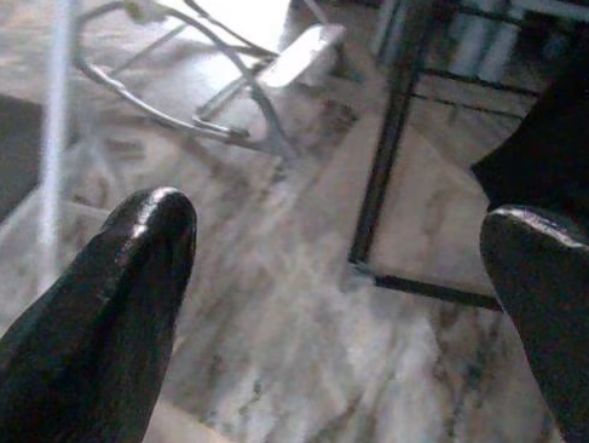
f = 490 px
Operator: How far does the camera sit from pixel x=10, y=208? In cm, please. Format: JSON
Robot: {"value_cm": 47.1}
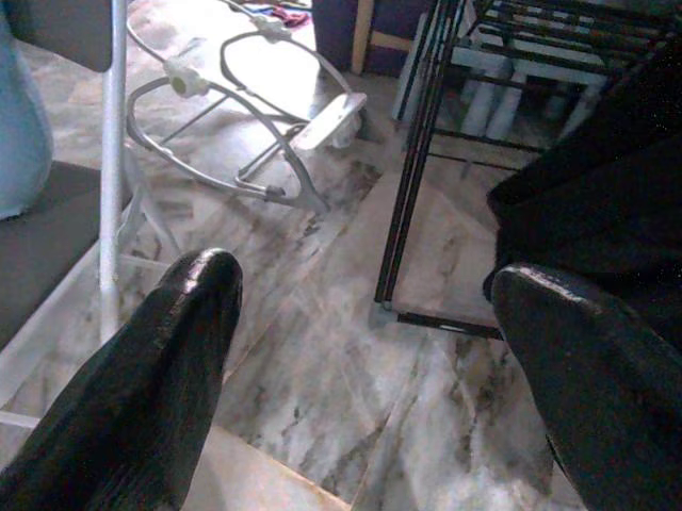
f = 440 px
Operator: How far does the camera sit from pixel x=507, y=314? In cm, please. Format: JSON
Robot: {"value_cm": 9.8}
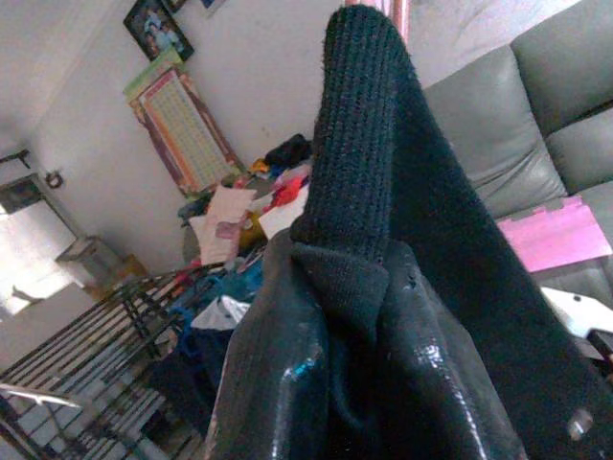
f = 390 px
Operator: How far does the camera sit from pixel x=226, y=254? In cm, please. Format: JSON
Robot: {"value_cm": 141.7}
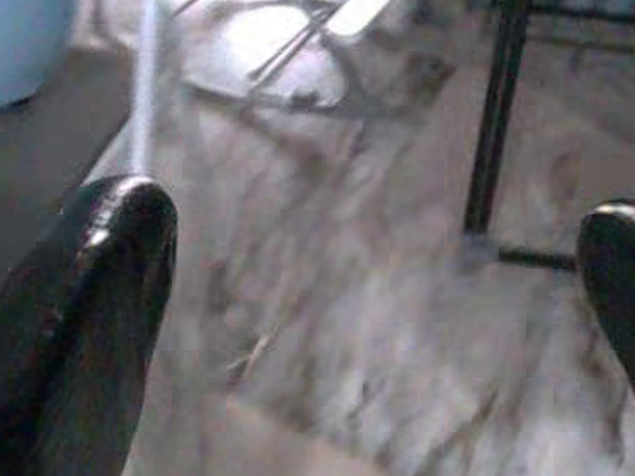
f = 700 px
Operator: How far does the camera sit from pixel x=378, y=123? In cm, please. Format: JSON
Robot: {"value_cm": 121.5}
